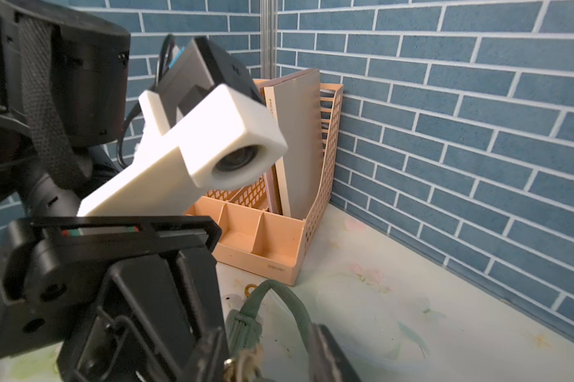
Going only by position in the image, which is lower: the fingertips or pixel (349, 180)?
The fingertips.
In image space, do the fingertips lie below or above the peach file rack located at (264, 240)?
Below.
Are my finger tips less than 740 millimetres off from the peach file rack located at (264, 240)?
Yes.
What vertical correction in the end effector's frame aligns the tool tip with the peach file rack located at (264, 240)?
245 millimetres down.
